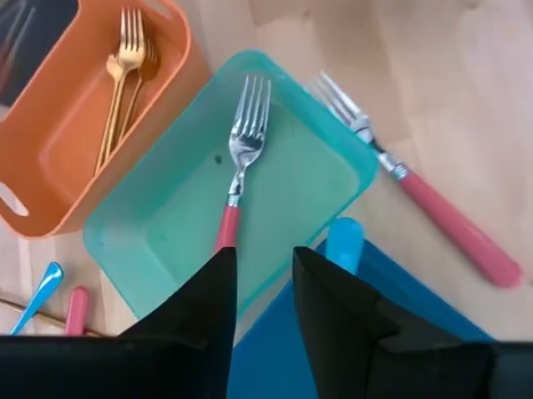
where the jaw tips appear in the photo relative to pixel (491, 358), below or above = above
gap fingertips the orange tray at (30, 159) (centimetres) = 33
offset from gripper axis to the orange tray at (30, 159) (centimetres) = left: 20 and down: 3
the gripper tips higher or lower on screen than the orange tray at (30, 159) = lower
